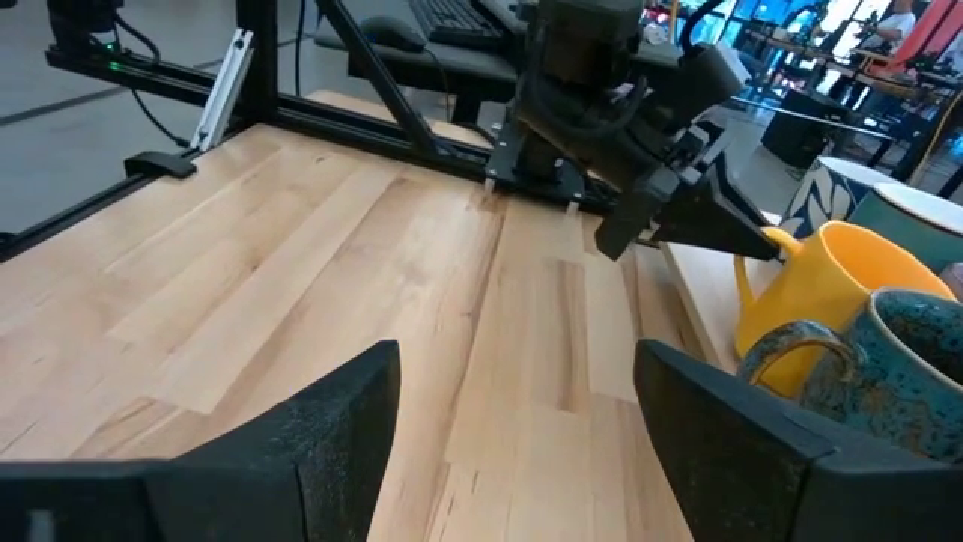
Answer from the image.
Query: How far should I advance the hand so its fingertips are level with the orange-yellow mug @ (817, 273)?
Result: The orange-yellow mug @ (817, 273): 179 mm.
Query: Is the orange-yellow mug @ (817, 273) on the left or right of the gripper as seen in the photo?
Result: right
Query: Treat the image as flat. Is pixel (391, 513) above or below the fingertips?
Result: In the image, pixel (391, 513) is below the fingertips.
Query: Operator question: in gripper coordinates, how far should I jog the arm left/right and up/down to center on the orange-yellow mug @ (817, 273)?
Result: Move 194 mm to the right and 46 mm down.
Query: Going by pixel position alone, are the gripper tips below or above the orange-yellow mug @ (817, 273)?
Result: The gripper tips appear below the orange-yellow mug @ (817, 273) in the image.
